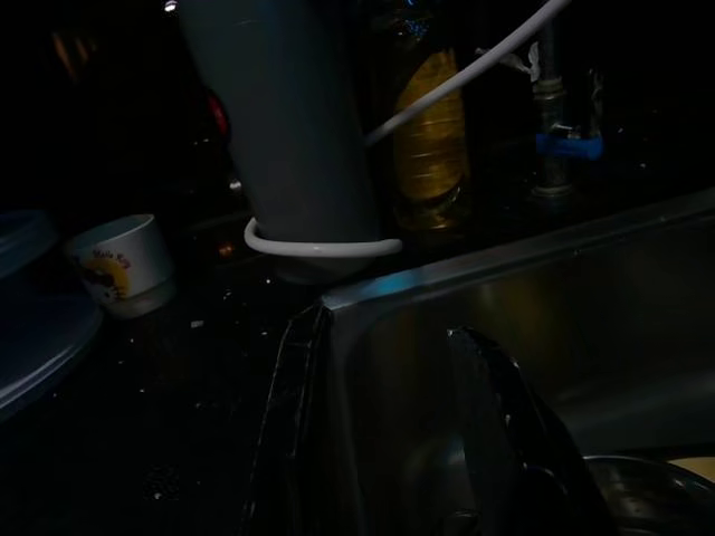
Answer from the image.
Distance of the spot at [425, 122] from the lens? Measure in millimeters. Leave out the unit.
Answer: 416
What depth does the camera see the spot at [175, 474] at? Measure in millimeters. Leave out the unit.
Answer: 236
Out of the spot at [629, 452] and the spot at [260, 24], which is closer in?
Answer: spot at [260, 24]
